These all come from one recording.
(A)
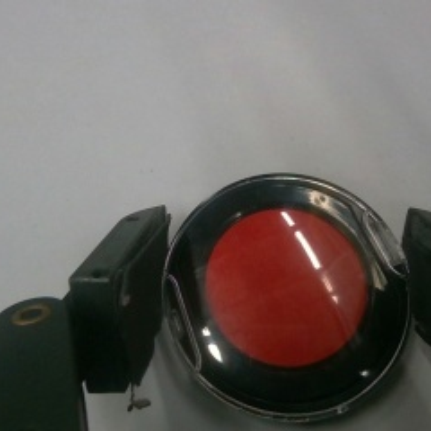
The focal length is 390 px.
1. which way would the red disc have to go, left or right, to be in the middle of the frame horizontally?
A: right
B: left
B
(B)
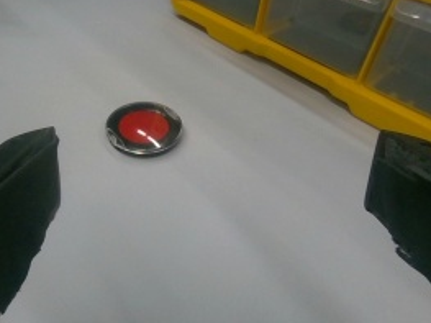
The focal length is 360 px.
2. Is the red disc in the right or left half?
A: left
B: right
A
